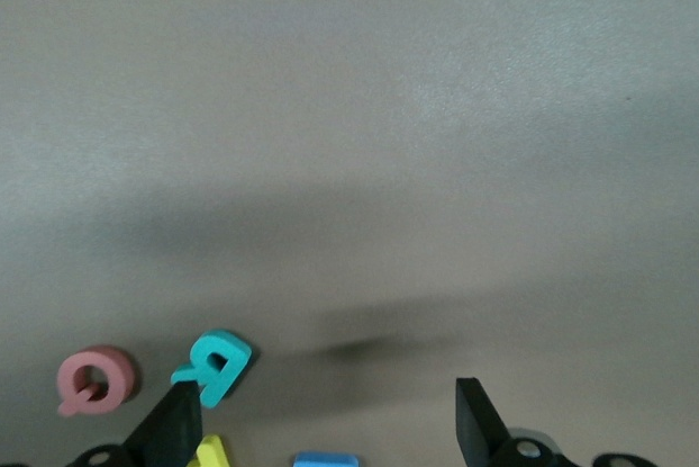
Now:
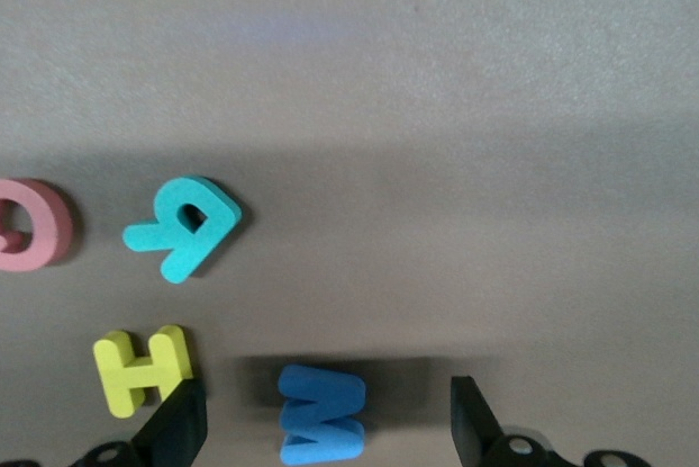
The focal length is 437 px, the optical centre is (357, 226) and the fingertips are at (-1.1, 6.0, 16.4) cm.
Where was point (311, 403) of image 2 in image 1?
out of view
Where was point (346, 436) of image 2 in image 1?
out of view
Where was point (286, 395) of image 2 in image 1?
out of view
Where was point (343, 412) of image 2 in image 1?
out of view
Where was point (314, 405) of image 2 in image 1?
out of view
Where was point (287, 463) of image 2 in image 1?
out of view
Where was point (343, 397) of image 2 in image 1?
out of view
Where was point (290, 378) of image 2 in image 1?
[301, 462]
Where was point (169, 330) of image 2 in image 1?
[209, 439]
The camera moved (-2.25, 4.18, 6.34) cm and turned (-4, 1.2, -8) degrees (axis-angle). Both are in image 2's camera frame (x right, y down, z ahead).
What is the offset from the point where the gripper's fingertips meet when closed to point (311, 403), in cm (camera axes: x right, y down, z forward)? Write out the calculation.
Same point in image 1: out of view, so can't triangulate
Estimated depth ≈ 15.9 cm
Right of the camera = (x - centre x) * depth / focal length = (311 - 357) * 15.9 / 437 = -1.7 cm
Down from the camera = (y - centre y) * depth / focal length = (403 - 226) * 15.9 / 437 = 6.4 cm
From the fingertips = (right, down, depth) - fingertips = (-1.7, 6.4, 15.9) - (-1.1, 6.0, 16.4) = (-0.6, 0.4, -0.5) cm
Would the fingertips close on that exact spot? yes
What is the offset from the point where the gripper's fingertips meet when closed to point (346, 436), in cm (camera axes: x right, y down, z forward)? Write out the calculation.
Same point in image 1: out of view, so can't triangulate
Estimated depth ≈ 15.9 cm
Right of the camera = (x - centre x) * depth / focal length = (346 - 357) * 15.9 / 437 = -0.4 cm
Down from the camera = (y - centre y) * depth / focal length = (436 - 226) * 15.9 / 437 = 7.6 cm
From the fingertips = (right, down, depth) - fingertips = (-0.4, 7.6, 15.9) - (-1.1, 6.0, 16.4) = (0.7, 1.6, -0.5) cm
Would the fingertips close on that exact spot? maybe
